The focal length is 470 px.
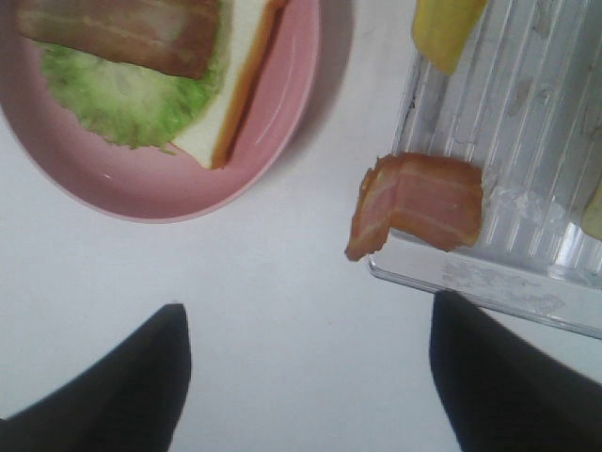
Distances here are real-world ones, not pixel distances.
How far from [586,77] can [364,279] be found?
6.17 inches

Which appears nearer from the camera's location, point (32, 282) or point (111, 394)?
point (111, 394)

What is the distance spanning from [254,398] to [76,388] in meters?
0.26

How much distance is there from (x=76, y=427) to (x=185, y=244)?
0.25 meters

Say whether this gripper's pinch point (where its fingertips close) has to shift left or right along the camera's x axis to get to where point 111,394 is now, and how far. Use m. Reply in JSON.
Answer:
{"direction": "left", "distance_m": 0.031}

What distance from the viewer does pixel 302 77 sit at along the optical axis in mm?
242

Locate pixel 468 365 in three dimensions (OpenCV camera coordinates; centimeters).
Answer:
(3.4, 3.2, 9.7)

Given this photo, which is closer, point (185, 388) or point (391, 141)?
point (185, 388)

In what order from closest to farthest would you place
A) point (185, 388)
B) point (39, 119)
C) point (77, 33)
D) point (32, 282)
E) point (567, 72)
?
point (185, 388)
point (567, 72)
point (77, 33)
point (39, 119)
point (32, 282)

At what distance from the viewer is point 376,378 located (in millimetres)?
295

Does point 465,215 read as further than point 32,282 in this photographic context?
No

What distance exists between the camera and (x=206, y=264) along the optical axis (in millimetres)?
309

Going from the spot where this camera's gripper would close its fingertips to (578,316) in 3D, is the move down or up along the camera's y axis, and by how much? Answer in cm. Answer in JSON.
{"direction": "down", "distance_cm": 2.2}

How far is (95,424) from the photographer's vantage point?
0.07 meters

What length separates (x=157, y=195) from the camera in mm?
292

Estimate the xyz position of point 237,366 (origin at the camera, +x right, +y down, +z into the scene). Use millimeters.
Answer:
(-43, 107, 319)

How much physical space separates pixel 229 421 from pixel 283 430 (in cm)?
3.9

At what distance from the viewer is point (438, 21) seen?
20.3 cm

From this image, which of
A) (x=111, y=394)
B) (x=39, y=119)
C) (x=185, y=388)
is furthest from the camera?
(x=39, y=119)

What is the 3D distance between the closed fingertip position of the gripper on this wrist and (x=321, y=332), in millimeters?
185

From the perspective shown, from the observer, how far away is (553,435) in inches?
2.64

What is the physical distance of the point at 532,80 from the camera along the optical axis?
24.2 centimetres

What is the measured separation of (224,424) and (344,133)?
8.57 inches

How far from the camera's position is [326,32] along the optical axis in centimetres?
26.3

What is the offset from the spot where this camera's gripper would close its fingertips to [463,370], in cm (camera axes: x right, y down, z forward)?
(3.4, 0.3, -2.1)

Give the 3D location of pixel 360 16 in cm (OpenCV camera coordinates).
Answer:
(3.2, -10.4, 25.7)

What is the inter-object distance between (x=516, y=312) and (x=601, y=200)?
68mm
